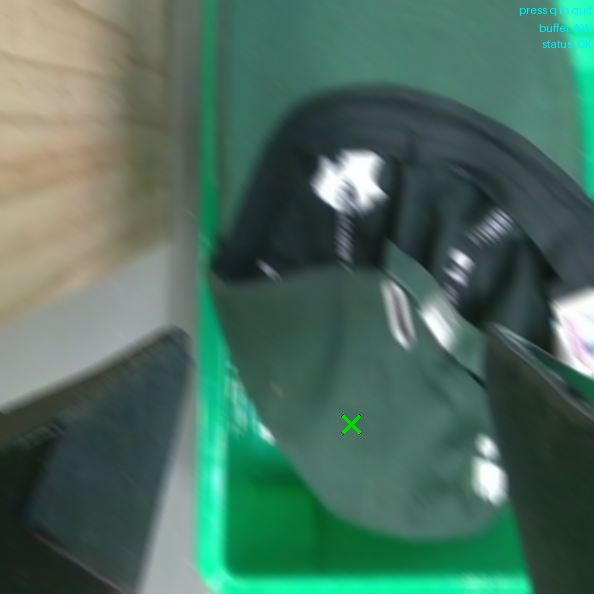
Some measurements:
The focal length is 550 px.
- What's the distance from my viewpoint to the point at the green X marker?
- The point at the green X marker sits about 0.193 m away.
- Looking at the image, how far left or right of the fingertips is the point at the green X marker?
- My estimate is 0.007 m to the right.
